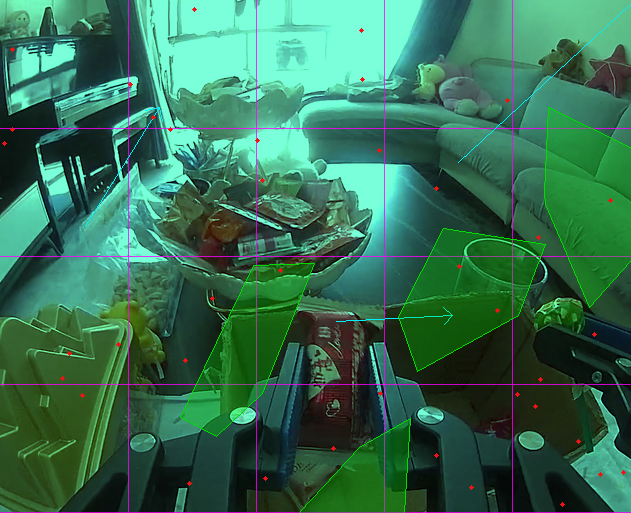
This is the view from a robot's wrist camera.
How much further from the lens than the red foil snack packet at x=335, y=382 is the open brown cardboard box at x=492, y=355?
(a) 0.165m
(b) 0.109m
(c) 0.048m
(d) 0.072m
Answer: a
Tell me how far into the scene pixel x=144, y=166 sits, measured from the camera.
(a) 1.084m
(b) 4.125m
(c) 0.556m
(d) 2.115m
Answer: d
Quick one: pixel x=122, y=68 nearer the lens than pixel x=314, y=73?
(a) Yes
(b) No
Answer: a
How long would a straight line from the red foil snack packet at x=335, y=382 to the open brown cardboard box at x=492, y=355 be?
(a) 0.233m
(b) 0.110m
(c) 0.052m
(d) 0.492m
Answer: a
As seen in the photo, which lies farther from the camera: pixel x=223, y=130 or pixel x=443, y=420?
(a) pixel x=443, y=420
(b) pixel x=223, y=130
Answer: b
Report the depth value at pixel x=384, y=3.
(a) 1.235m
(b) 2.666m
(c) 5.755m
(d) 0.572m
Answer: b
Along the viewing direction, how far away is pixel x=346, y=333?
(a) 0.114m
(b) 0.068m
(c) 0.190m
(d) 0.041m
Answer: a
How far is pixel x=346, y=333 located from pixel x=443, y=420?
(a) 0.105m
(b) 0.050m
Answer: b
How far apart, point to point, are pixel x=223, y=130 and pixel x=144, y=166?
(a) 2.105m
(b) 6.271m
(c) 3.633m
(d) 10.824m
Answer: a
